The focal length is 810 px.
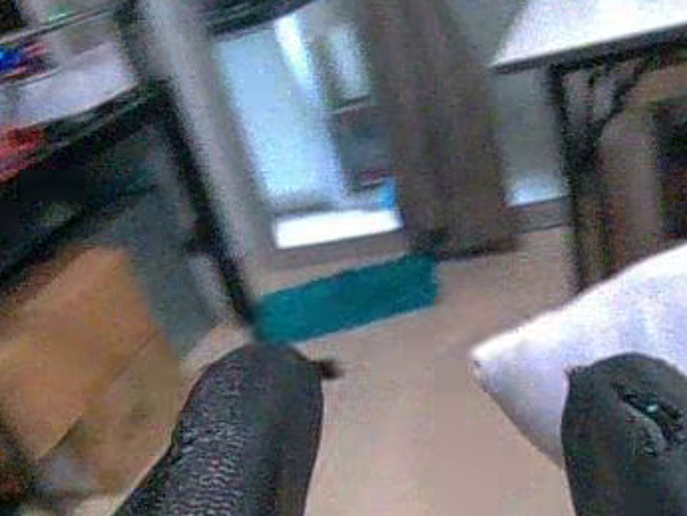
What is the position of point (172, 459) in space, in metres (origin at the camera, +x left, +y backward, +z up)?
(0.015, -0.070, -0.018)

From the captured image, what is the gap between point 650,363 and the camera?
93mm

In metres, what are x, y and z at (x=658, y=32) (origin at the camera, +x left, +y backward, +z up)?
(-0.353, -0.916, 0.250)

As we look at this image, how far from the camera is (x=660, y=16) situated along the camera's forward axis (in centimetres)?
96.7

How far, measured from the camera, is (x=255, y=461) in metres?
0.069

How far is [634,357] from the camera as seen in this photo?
0.096m

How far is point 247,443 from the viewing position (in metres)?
0.071

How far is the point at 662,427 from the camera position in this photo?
7.5cm

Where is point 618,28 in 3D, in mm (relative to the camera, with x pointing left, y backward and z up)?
(-328, -975, 270)

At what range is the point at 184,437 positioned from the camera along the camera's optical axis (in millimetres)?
74

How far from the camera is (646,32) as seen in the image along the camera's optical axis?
0.921m

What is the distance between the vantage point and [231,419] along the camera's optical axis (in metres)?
0.075
